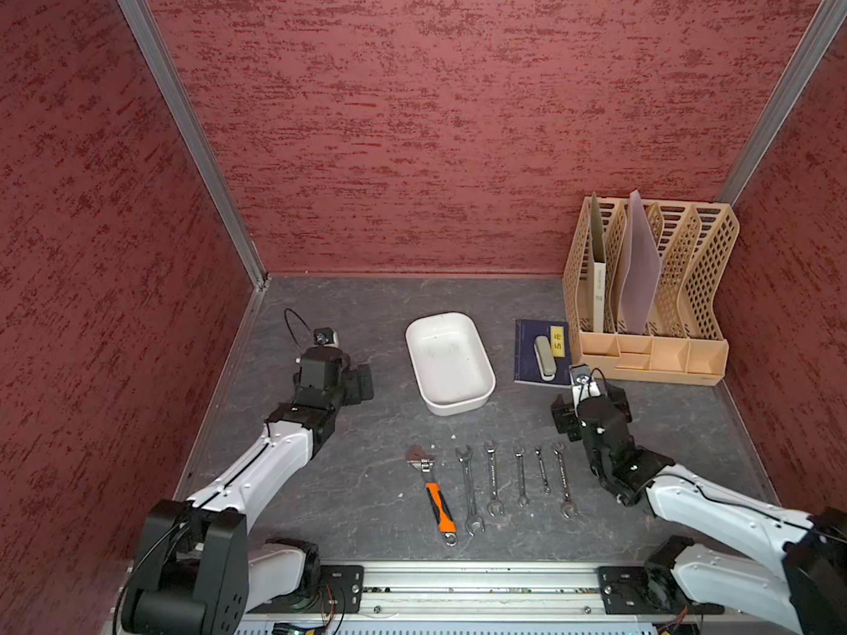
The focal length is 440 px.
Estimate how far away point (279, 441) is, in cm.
56.7
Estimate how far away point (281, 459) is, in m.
0.545
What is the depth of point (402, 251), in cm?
120.3
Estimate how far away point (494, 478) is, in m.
0.876
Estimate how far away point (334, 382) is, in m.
0.706
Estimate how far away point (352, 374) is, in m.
0.806
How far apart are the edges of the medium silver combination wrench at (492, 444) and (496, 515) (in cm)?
13.6
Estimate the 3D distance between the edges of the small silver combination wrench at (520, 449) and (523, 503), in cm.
10.3
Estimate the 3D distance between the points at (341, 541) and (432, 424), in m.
0.280
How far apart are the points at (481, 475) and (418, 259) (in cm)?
60.8
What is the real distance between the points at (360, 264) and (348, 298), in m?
0.113
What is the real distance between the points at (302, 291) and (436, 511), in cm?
68.0
